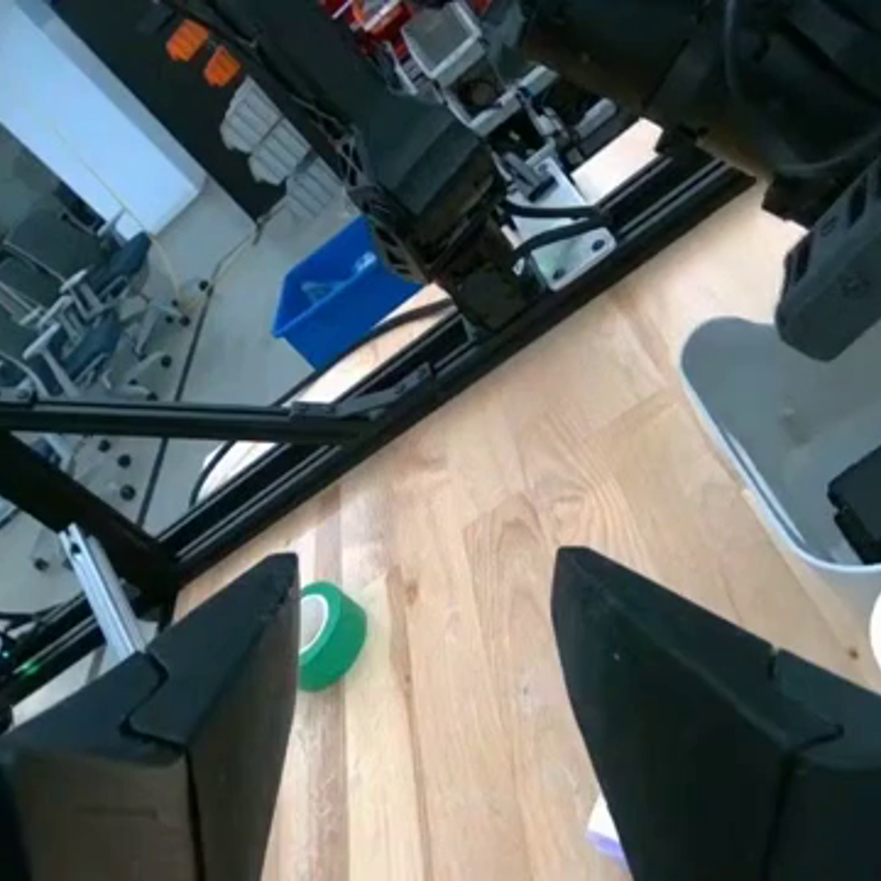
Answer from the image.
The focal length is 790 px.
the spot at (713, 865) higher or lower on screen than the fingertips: lower
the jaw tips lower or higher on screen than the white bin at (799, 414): lower
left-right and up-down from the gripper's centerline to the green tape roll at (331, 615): 20 millimetres left / 202 millimetres down
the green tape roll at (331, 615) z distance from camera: 462 millimetres
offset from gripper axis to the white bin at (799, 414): 175 millimetres right / 47 millimetres down
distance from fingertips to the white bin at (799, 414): 276 millimetres
